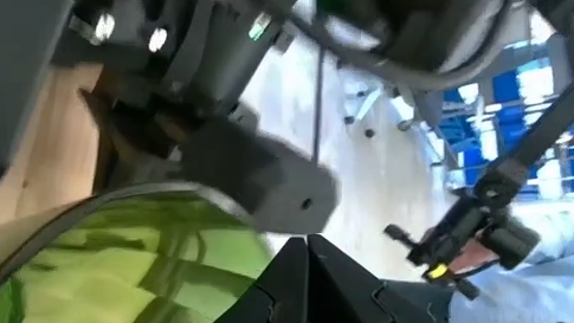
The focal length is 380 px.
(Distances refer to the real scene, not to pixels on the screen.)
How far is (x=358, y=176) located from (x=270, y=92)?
0.92m

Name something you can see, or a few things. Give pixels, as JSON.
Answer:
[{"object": "olive-green tumbler", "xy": [115, 288]}]

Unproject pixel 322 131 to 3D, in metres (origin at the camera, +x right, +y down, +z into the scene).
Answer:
(0.193, -0.162, 2.174)

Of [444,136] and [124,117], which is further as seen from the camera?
[444,136]

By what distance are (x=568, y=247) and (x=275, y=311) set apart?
974mm

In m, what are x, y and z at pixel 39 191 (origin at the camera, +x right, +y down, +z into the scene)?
(-0.136, 0.016, 0.200)

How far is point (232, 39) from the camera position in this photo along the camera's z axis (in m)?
0.17

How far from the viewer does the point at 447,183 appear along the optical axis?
3.98 metres

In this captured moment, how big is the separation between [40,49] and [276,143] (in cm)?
7.3

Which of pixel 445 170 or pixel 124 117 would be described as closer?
pixel 124 117

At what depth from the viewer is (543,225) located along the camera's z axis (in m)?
0.81

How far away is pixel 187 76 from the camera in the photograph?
163mm

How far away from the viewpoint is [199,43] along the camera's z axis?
0.16 m

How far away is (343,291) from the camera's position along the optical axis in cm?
7.0

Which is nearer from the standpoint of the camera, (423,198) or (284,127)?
(284,127)

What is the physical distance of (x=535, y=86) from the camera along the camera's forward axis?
274.0 centimetres

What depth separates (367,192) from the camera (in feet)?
8.38

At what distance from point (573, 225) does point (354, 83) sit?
1961 mm
